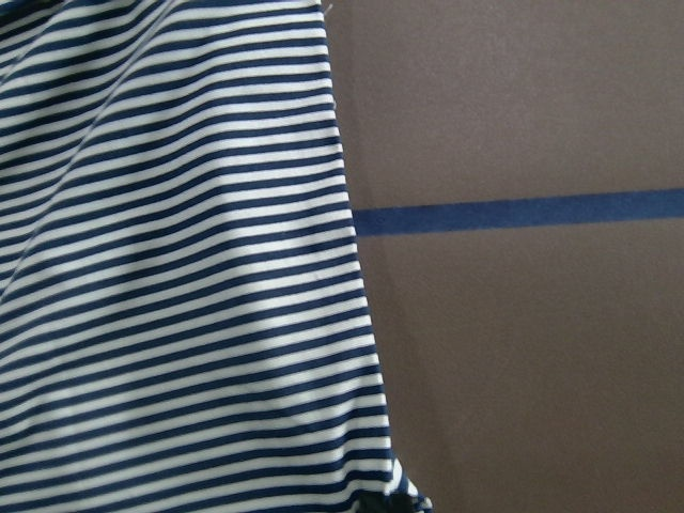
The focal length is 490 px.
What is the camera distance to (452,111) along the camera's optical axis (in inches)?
7.03

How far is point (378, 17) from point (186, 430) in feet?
0.534

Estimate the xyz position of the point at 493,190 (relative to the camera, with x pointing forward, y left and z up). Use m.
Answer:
(0.173, -0.052, 0.022)

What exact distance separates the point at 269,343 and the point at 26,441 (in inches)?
3.52

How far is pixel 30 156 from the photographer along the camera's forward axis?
0.604 ft

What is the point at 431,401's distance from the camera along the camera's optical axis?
166 millimetres

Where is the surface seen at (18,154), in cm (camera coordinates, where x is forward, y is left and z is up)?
(18.4, 12.1, 3.7)

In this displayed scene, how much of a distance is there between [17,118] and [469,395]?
18.9cm

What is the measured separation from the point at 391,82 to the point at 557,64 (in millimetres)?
59

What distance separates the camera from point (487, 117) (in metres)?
0.177

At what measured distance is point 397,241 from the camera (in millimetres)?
174

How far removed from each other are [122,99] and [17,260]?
0.070 m

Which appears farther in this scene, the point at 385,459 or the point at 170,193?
the point at 170,193

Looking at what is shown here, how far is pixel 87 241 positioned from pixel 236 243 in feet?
0.181

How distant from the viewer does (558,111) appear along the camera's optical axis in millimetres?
174

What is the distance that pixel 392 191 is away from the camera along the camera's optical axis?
0.177 m

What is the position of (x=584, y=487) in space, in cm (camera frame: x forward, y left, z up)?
(15.7, -7.7, -7.4)

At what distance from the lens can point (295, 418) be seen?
0.505ft

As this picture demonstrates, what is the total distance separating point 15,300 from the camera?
6.82 inches

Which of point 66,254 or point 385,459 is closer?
point 385,459
